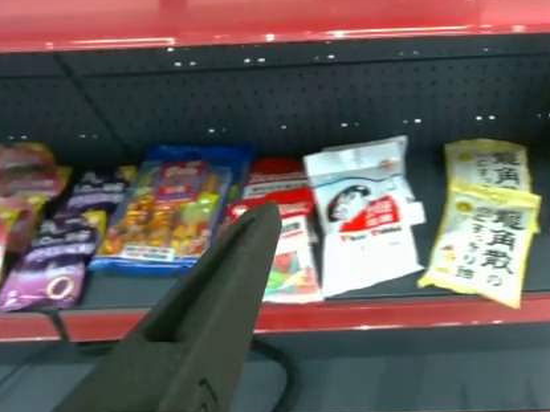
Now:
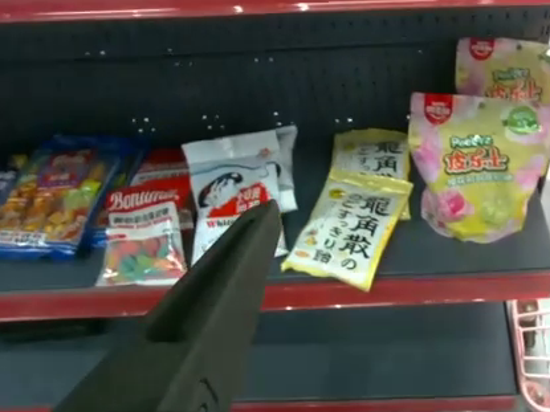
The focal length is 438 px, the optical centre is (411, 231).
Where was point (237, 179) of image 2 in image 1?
[364, 192]
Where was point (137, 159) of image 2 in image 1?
[244, 169]
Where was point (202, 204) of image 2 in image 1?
[331, 218]
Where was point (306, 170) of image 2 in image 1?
[419, 181]
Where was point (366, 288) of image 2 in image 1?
[515, 304]
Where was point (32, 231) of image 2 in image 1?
[158, 246]
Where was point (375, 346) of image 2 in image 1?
[463, 358]
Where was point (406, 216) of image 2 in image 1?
[536, 230]
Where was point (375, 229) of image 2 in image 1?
[514, 244]
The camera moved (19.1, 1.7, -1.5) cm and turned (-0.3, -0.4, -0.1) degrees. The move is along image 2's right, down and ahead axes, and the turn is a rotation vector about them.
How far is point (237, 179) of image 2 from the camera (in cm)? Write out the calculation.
Match in image 1: (364, 192)
Lens distortion: small
With the camera's turn undone = (364, 192) rotated by (0.3, 0.4, 0.1) degrees = (367, 190)
Parallax in x = 367 - 237 = 130 px
Pixels from centre = 367 - 411 = -44 px
Depth = (focal length * move right - pixels from centre * move ahead) / parallax = (438 * 19.1 - (-44) * (-1.5)) / 130 = (8365.8 - 66) / 130 = 8299.8 / 130 = 63.8 cm
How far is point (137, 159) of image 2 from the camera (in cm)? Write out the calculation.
Match in image 1: (244, 169)
Lens distortion: small
With the camera's turn undone = (244, 169) rotated by (0.3, 0.4, 0.1) degrees = (247, 167)
Parallax in x = 247 - 137 = 110 px
Pixels from centre = 247 - 411 = -164 px
Depth = (focal length * move right - pixels from centre * move ahead) / parallax = (438 * 19.1 - (-164) * (-1.5)) / 110 = (8365.8 - 246) / 110 = 8119.8 / 110 = 73.8 cm
